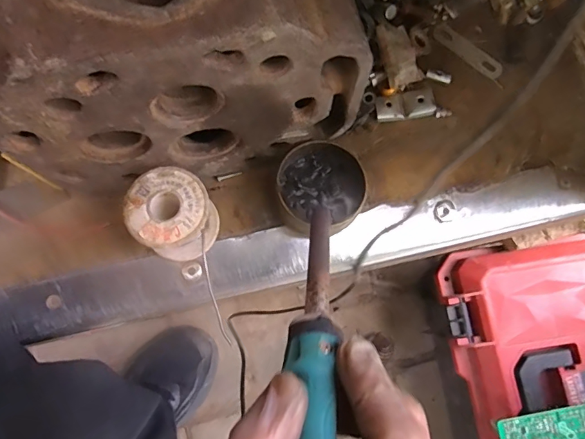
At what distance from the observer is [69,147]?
24.5 centimetres

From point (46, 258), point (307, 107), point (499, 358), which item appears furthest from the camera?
point (499, 358)

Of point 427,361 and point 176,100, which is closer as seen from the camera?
point 176,100

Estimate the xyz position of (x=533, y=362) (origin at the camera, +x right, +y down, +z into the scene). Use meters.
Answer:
(0.248, 0.147, 0.439)

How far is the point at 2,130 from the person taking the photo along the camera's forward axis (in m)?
0.21

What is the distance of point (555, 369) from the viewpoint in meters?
0.44

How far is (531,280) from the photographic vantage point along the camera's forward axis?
0.46m

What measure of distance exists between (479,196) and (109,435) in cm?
38.3

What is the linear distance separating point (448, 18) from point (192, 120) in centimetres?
24.3

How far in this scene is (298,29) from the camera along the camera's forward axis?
193 millimetres

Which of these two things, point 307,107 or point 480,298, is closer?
point 307,107

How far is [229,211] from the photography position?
32.9cm

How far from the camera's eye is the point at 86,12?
0.613 feet

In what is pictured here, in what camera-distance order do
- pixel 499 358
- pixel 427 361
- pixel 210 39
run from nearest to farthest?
pixel 210 39, pixel 499 358, pixel 427 361

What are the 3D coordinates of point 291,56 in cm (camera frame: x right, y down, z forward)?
(0.0, -8.0, 20.9)

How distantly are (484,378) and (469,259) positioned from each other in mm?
124

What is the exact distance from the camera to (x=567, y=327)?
44.7 cm

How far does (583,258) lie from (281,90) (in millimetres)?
408

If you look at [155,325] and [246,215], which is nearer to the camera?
[246,215]

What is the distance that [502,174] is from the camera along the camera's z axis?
0.33 m

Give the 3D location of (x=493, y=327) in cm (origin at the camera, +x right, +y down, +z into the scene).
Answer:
(21.0, 11.3, 44.5)

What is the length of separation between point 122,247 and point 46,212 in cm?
7.0

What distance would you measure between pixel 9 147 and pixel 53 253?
11.7cm
